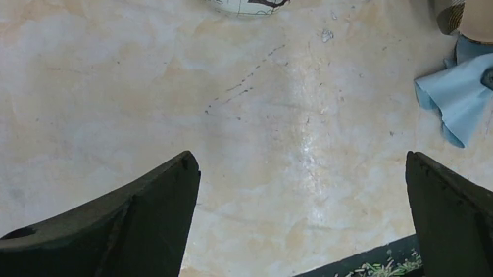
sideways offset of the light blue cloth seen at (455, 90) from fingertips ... 0.12 metres right
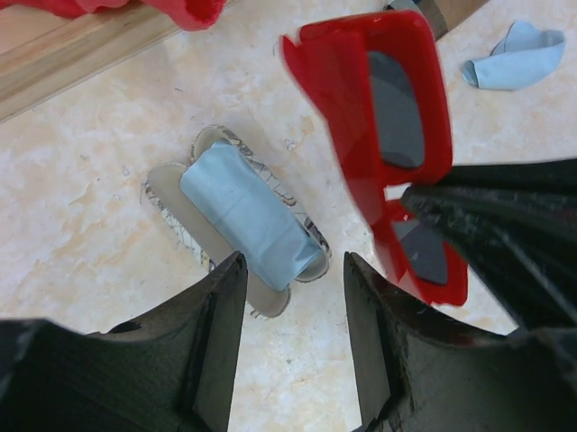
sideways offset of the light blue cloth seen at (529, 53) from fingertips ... 0.23 metres right
